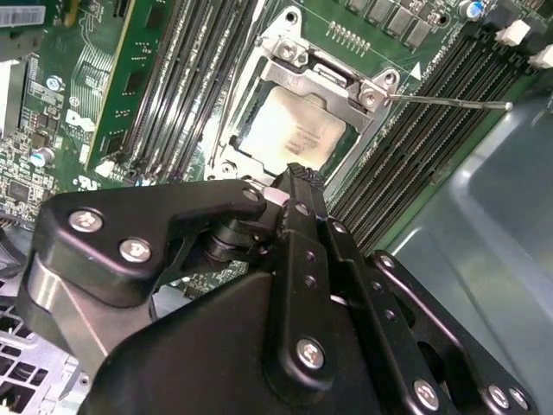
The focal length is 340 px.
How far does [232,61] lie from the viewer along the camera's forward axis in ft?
0.54

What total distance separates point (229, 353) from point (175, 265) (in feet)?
0.13

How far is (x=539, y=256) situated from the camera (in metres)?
0.13

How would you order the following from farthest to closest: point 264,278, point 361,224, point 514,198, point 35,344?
point 35,344 > point 361,224 > point 514,198 > point 264,278

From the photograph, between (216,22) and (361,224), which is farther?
(361,224)

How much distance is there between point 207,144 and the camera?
0.19 metres

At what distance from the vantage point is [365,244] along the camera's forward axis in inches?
8.47

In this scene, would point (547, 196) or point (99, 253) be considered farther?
point (547, 196)

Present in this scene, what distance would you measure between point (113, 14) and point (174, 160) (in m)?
0.07

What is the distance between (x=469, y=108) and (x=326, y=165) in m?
0.08

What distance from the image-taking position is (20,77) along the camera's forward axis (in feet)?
0.56

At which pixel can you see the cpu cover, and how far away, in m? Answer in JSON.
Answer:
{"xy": [328, 76], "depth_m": 0.164}

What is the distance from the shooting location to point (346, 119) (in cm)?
17.4

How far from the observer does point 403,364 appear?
70 mm

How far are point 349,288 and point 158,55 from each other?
5.44 inches

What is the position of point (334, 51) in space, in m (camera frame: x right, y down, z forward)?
(0.029, -0.074, 0.163)

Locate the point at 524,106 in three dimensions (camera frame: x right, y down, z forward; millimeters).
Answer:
(125, -50, 170)

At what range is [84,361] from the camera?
0.06 metres
